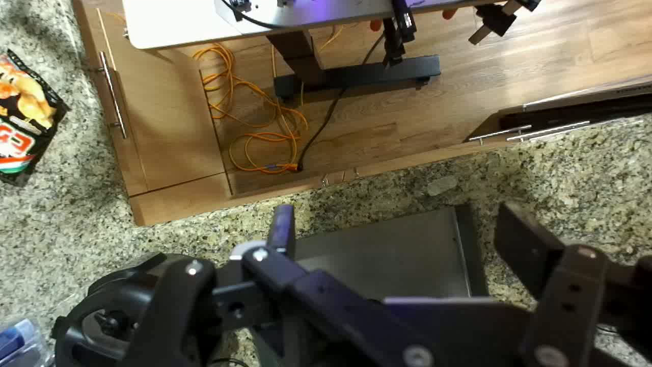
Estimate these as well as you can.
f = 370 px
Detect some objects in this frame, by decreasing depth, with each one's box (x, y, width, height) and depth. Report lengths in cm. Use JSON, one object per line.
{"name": "orange extension cord", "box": [193, 43, 116, 131], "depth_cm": 159.2}
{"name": "wooden cabinet", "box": [84, 8, 140, 188], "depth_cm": 113.6}
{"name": "open drawer", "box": [73, 0, 435, 225], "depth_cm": 109.0}
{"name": "clear plastic package", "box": [0, 318, 54, 49], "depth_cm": 78.7}
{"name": "black snack bag", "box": [0, 50, 69, 136], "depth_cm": 75.7}

